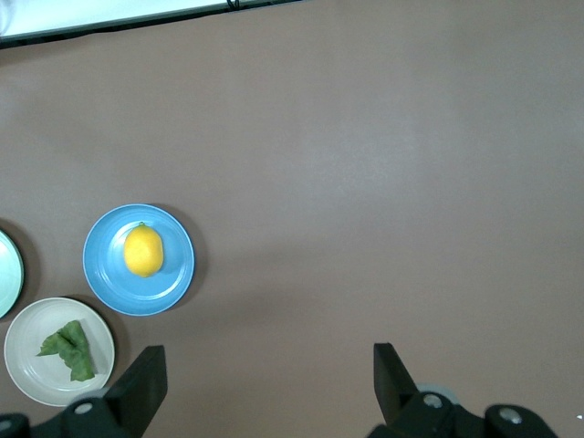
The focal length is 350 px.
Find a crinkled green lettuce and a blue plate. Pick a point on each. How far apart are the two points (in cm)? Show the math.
Crinkled green lettuce: at (67, 342), depth ≈ 63.2 cm
Blue plate: at (134, 296), depth ≈ 63.4 cm
Gap in the image plane ≈ 14.7 cm
Depth gap = 63.4 - 63.2 = 0.2 cm
Straight-line distance = sqrt(gap in the image plane^2 + depth gap^2) = sqrt(14.7^2 + 0.2^2) = 14.7 cm
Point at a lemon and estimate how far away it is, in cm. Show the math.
Pixel: (142, 245)
Edges: (143, 223), (143, 276)
Span in the image = 276 - 223 = 53 px
Physical span ≈ 9.1 cm
Distance = focal length * physical span / span in the image = 350 * 9.1 / 53 = 60.1 cm
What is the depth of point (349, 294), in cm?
63.2
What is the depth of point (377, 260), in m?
0.627
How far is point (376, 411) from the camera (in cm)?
64.1
